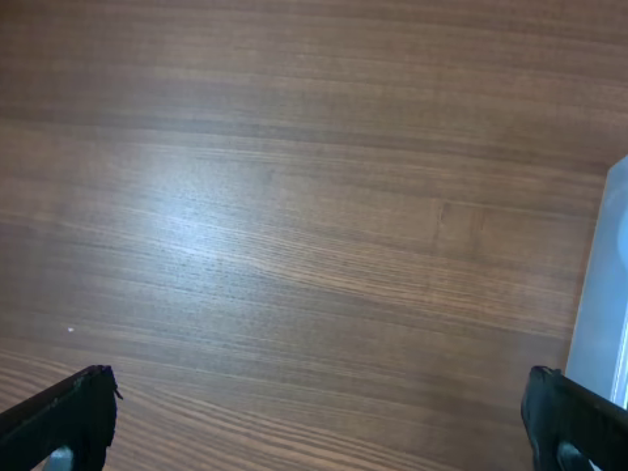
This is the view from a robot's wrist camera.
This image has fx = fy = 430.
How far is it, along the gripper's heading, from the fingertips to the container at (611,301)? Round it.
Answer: 19 centimetres
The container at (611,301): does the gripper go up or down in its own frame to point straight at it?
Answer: down
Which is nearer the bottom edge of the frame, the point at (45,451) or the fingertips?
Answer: the point at (45,451)
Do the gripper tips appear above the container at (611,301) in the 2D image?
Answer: no
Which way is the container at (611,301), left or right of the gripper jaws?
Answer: right
